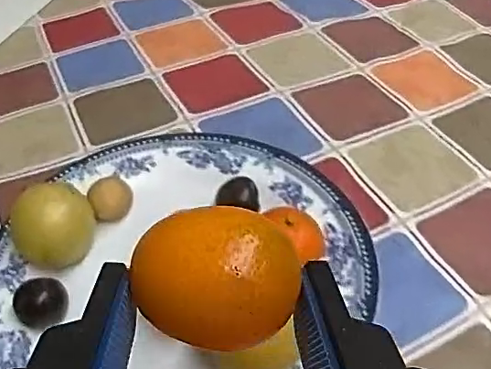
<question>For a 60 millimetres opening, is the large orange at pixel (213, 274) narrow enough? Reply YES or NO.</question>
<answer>YES</answer>
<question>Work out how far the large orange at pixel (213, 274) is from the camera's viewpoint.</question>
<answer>0.105 metres</answer>
